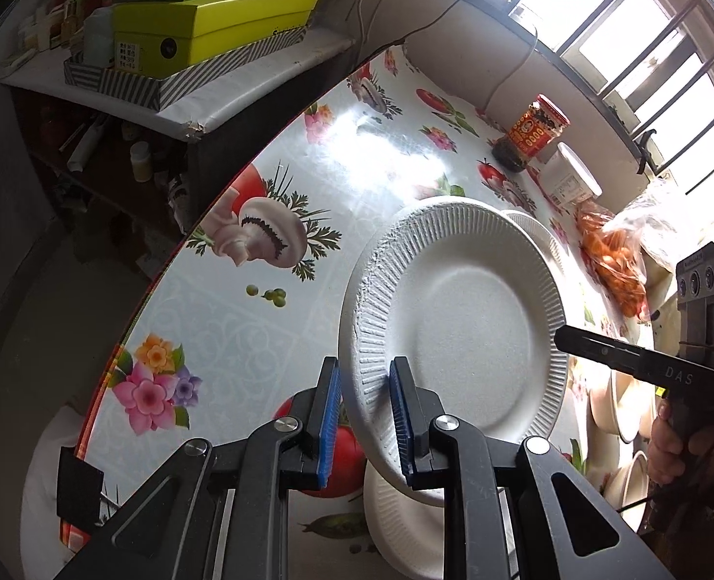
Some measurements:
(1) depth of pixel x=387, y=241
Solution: It's 13.4 cm away.
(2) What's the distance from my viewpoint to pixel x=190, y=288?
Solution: 15.7 cm.
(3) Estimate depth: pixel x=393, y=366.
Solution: Somewhere near 11.3 cm.
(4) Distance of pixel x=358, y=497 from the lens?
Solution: It's 14.5 cm away.
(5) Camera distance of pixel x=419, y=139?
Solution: Roughly 32.9 cm.
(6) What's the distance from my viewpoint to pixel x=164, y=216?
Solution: I'd estimate 44.9 cm.
